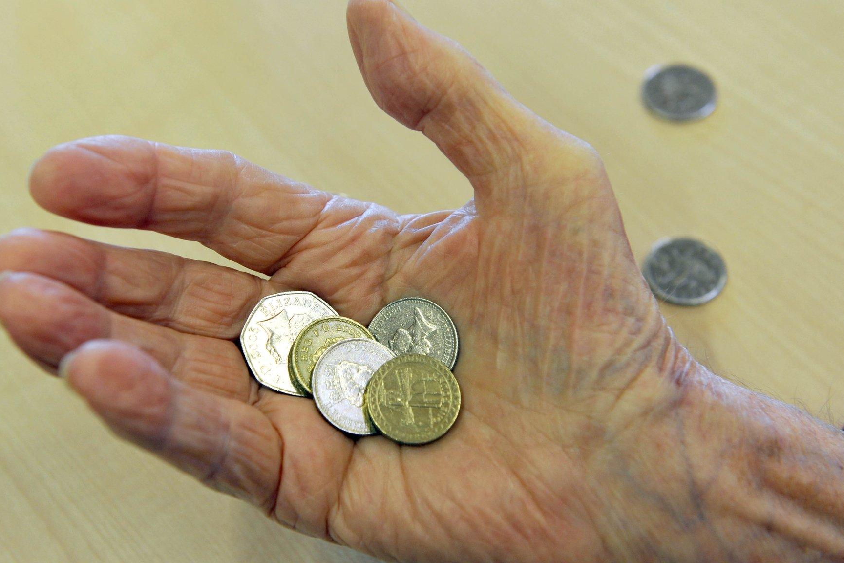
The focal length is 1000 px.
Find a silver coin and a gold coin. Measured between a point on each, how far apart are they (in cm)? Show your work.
Silver coin: at (279, 335), depth ≈ 22.3 cm
Gold coin: at (412, 399), depth ≈ 21.4 cm
Difference in the image plane ≈ 3.2 cm
Depth difference = 22.3 - 21.4 = 0.9 cm
Straight-line distance = sqrt(difference in the image plane^2 + depth difference^2) = sqrt(3.2^2 + 0.9^2) = 3.3 cm
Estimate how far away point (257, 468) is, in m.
0.20
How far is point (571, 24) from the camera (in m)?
0.30
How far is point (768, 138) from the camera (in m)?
0.28
